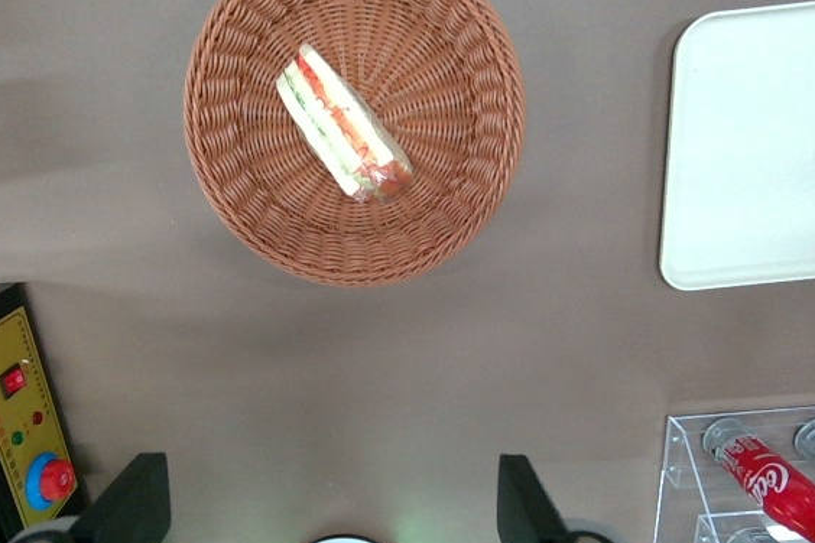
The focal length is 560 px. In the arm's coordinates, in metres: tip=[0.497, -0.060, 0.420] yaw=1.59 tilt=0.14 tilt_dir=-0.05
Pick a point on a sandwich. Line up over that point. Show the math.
Sandwich: at (346, 130)
Where the gripper would land: (367, 211)
Gap right in the picture: about -0.013 m
Gap up in the picture: about 0.080 m
Picture right, in the arm's axes = (cos(yaw), sin(yaw)) = (cos(1.59), sin(1.59)) = (-0.019, 1.000)
Picture up, in the arm's axes = (-sin(yaw), cos(yaw)) = (-1.000, -0.019)
Move = gap right * picture right + gap up * picture up = -0.013 * (-0.019, 1.000) + 0.080 * (-1.000, -0.019) = (-0.080, -0.015) m
Target = tip + move = (0.497, -0.060) + (-0.080, -0.015) = (0.417, -0.075) m
Distance to move = sqrt((-0.080)^2 + (-0.015)^2) = 0.081 m
Lined up before moving (within 0.02 m)? 0.081 >= 0.02, so no
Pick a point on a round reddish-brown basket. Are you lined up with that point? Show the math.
Round reddish-brown basket: at (259, 204)
Where the gripper would land: (367, 211)
Gap right in the picture: about -0.104 m
Gap up in the picture: about 0.010 m
Picture right, in the arm's axes = (cos(yaw), sin(yaw)) = (cos(1.59), sin(1.59)) = (-0.019, 1.000)
Picture up, in the arm's axes = (-sin(yaw), cos(yaw)) = (-1.000, -0.019)
Move = gap right * picture right + gap up * picture up = -0.104 * (-0.019, 1.000) + 0.010 * (-1.000, -0.019) = (-0.008, -0.104) m
Target = tip + move = (0.497, -0.060) + (-0.008, -0.104) = (0.489, -0.164) m
Distance to move = sqrt((-0.008)^2 + (-0.104)^2) = 0.104 m
Lined up (within 0.02 m)? 0.104 >= 0.02, so no
